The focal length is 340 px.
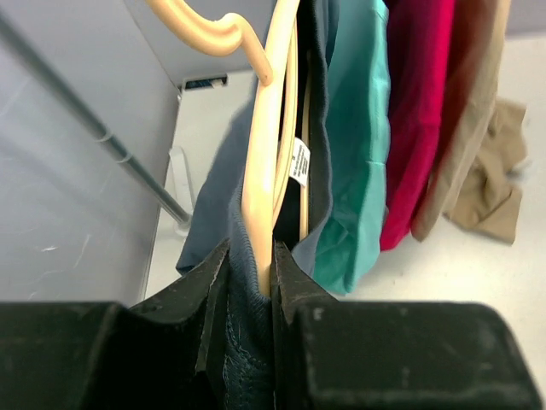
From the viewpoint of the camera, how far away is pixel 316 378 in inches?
1.17

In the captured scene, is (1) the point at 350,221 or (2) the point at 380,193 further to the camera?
(1) the point at 350,221

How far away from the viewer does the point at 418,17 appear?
31.8cm

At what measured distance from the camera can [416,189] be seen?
1.204 ft

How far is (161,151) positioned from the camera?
2.518ft

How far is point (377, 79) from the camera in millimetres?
277

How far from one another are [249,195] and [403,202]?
0.991 feet

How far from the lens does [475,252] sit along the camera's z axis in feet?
1.730

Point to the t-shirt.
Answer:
(213,196)

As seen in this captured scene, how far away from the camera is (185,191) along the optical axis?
0.669m

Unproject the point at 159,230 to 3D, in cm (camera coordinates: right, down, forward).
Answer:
(-21.1, 4.3, 66.2)

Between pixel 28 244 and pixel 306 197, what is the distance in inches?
16.01

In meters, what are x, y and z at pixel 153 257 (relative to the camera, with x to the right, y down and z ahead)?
(-0.217, 0.095, 0.644)

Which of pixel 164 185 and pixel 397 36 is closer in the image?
pixel 397 36

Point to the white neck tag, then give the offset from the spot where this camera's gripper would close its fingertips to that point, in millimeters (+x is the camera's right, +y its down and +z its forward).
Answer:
[299, 162], offset (22, -40, 21)

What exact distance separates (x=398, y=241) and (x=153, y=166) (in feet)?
1.745

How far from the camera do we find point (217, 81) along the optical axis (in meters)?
0.789

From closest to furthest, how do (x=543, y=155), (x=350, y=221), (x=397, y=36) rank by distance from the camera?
(x=350, y=221)
(x=397, y=36)
(x=543, y=155)

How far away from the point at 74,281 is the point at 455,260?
58.9cm
